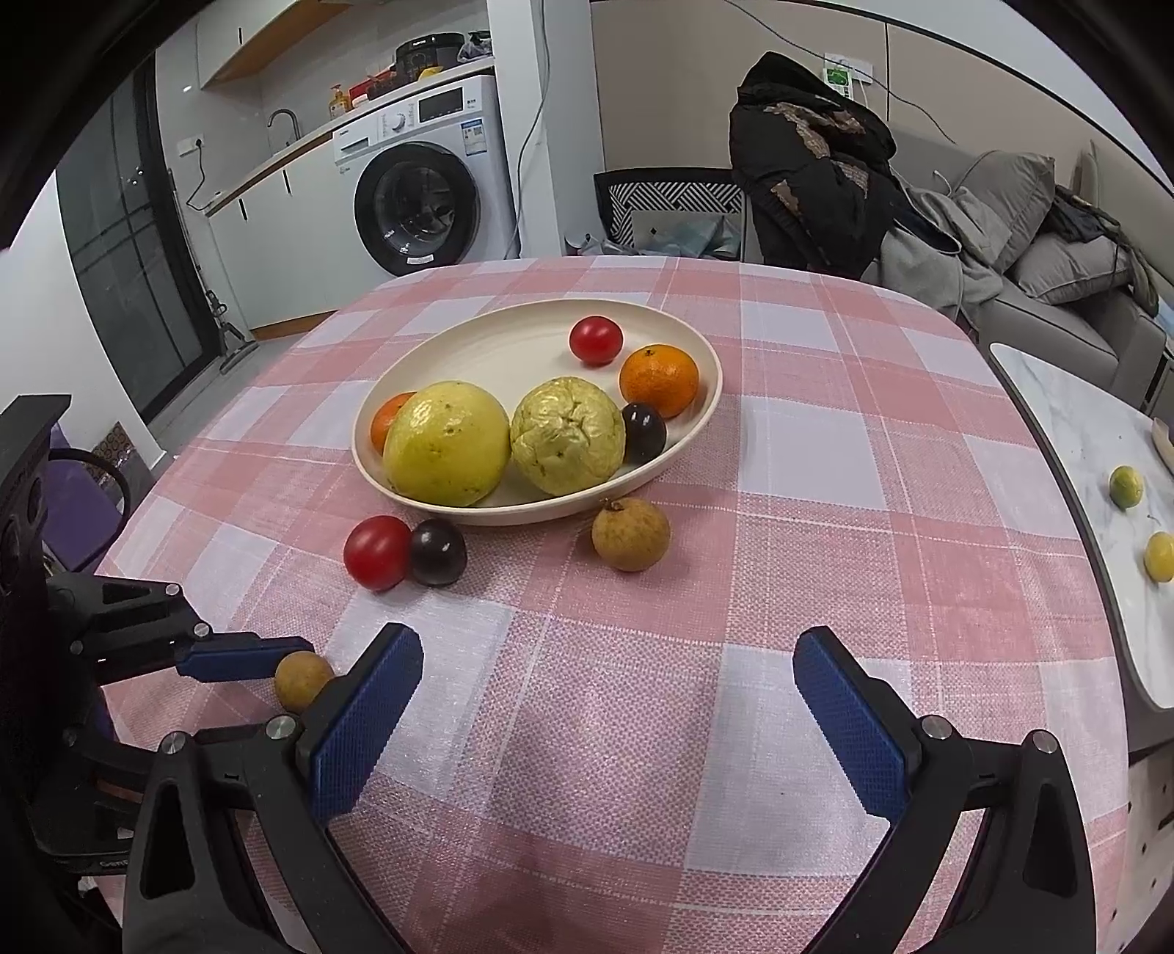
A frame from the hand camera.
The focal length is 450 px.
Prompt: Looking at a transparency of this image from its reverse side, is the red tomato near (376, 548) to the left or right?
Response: Right.

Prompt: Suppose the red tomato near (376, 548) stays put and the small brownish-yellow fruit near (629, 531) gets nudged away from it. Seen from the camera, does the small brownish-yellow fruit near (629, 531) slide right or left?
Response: Right.

